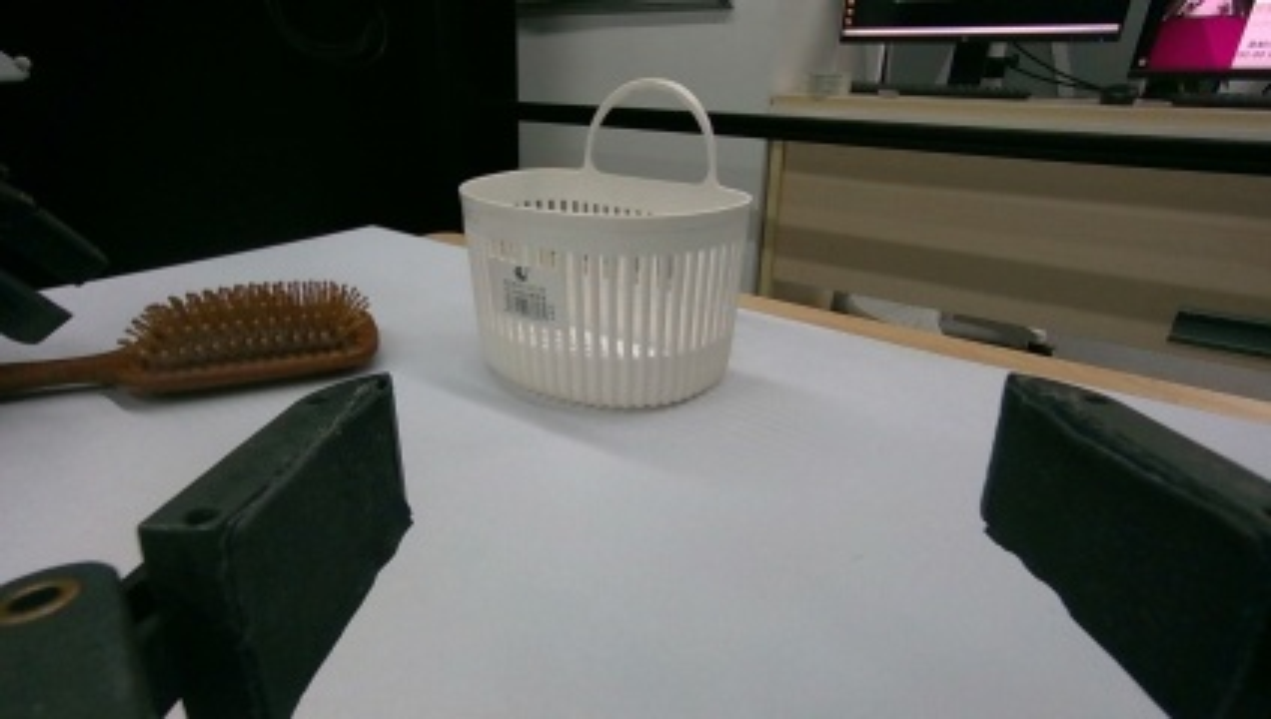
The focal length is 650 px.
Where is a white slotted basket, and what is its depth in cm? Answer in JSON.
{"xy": [607, 283], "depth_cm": 29.9}
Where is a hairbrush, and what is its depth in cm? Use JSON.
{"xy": [247, 340], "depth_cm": 33.3}
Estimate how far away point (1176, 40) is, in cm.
128.9
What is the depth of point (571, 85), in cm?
166.5
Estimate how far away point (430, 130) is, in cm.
157.6
